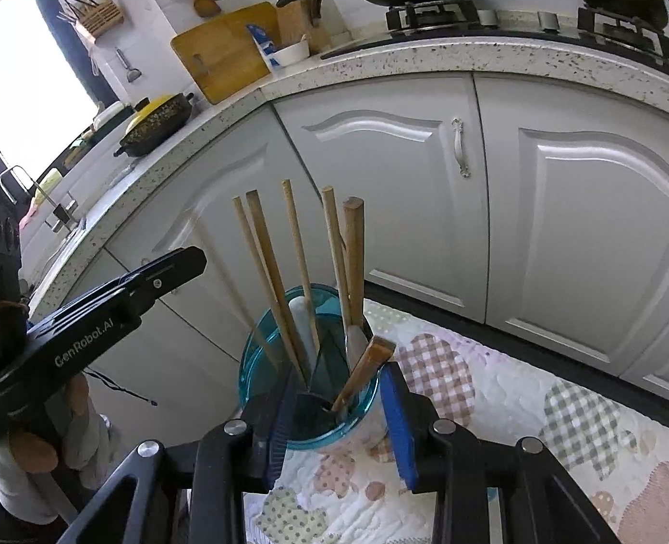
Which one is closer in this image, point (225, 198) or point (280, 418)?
point (280, 418)

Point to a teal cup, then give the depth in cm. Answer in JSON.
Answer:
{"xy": [254, 363], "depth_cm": 24.2}

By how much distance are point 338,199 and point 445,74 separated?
17.93 inches

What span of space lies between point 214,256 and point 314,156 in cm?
32.5

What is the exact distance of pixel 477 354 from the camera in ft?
0.921

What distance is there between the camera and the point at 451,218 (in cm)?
55.2

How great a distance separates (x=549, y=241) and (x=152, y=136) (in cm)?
98.1

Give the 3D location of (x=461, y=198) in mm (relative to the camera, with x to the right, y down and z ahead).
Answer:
(232, -138, 497)

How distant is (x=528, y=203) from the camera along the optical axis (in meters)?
0.403

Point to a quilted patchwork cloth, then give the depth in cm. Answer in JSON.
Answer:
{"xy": [498, 416], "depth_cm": 23.0}

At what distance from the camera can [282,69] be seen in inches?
27.48

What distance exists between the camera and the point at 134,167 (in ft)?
2.108

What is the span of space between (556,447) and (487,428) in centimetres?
7.8

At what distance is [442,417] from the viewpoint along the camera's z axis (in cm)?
25.5

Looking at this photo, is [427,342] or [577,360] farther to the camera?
[577,360]

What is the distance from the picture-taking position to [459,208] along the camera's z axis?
0.519m

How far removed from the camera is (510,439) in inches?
8.26

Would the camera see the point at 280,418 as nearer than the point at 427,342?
Yes

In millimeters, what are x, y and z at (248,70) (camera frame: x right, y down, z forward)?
(-267, -642, 748)
